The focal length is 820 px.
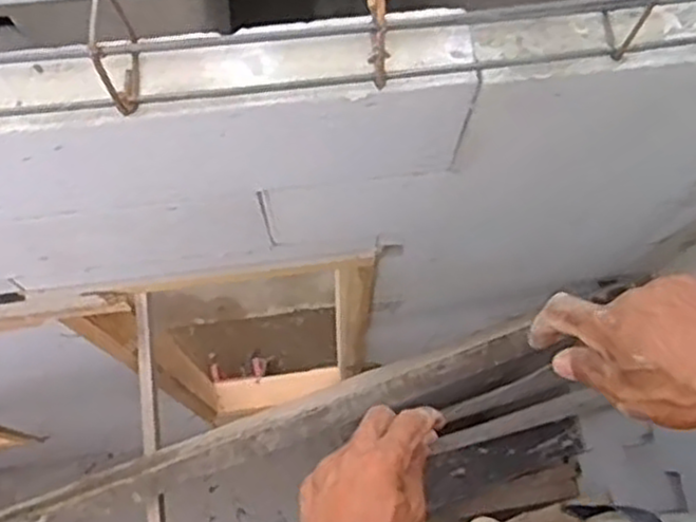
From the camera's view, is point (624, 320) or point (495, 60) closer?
point (624, 320)

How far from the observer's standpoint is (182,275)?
1.12 meters

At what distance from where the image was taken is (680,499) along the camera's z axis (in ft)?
4.93

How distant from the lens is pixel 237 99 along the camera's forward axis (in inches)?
27.61

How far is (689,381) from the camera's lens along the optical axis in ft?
1.54

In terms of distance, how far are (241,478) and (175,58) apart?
948mm

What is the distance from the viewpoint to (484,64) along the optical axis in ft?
2.32

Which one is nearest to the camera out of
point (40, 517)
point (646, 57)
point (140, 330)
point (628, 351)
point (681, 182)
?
point (628, 351)

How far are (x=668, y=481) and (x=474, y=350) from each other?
1.473ft

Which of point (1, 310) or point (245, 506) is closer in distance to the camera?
point (1, 310)

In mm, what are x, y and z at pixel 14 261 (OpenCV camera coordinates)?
(-413, 1, 1034)

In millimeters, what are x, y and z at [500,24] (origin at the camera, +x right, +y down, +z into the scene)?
(133, -207, 716)

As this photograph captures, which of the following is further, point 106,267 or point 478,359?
point 478,359

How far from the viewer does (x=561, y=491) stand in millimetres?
2197

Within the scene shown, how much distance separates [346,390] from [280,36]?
0.85 metres

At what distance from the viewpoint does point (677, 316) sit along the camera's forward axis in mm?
490

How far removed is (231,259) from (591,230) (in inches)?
21.11

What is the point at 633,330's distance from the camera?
48.5cm

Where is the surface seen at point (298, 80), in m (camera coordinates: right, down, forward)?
(-0.042, -0.155, 0.707)

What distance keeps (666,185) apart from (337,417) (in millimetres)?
674

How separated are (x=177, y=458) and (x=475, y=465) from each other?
127.8 centimetres

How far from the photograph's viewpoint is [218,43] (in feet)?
2.32

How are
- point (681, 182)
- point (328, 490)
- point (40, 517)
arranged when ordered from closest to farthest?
point (328, 490), point (681, 182), point (40, 517)
